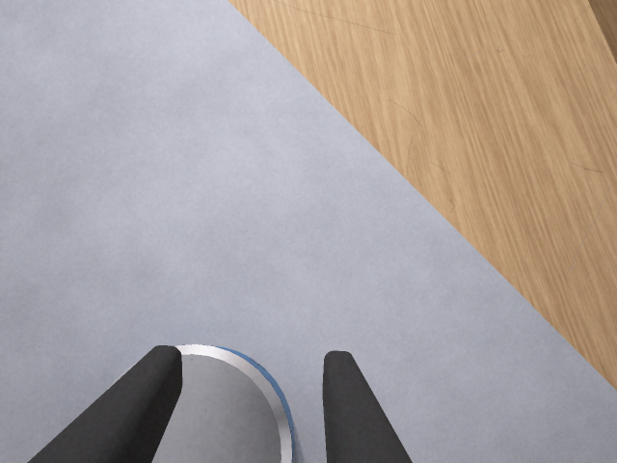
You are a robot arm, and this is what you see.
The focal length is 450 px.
Tell me the distance from the viewpoint to the can at 226,412. Report lengths in centimetres.
Answer:
17.9 cm.
Find the depth of the point at 577,72. Report lengths in centimetres.
Answer:
26.3 cm.
From where the camera sits, does the point at 485,235 lie nearer than the point at 240,373? (yes/no)
Answer:
No.
